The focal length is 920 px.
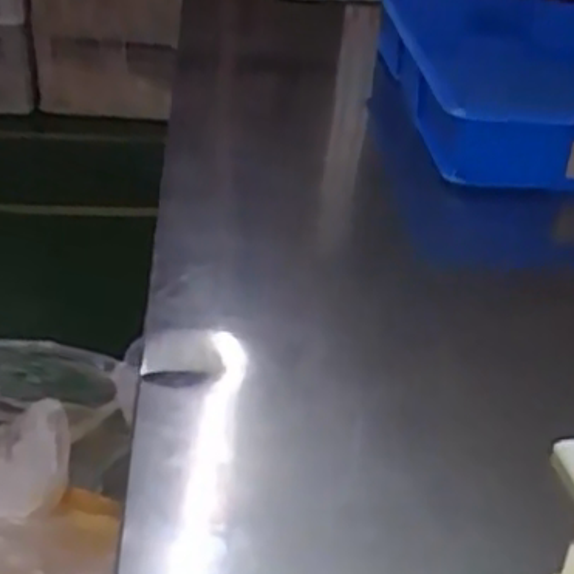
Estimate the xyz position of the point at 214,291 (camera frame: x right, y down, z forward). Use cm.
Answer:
(-6.2, 0.5, 81.8)

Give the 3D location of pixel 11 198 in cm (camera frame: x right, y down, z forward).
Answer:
(-74.4, -23.7, 266.2)

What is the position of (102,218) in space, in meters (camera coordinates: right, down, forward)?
(-0.480, -0.177, 2.539)

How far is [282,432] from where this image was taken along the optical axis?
2.046ft

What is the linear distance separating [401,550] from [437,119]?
708mm

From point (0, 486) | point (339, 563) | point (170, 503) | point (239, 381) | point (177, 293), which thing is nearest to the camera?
point (339, 563)

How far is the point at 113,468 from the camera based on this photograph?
45.88 inches

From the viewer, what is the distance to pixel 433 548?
20.23 inches

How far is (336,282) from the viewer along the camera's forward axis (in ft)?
4.39

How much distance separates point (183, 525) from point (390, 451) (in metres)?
0.14

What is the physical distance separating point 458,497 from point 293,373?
0.18 metres

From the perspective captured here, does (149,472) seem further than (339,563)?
Yes

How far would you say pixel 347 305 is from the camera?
131.6cm

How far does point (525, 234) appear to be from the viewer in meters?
1.07

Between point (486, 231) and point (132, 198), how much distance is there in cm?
157.7

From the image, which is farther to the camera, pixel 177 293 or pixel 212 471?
pixel 177 293

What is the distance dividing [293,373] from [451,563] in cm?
22.2

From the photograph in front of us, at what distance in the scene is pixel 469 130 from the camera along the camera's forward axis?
1008mm

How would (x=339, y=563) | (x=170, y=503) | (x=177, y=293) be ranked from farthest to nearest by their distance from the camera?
(x=177, y=293) > (x=170, y=503) > (x=339, y=563)

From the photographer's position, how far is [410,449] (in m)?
0.61

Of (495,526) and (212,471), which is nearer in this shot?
(495,526)

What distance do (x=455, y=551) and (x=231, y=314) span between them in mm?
313

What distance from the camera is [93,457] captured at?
1166 millimetres
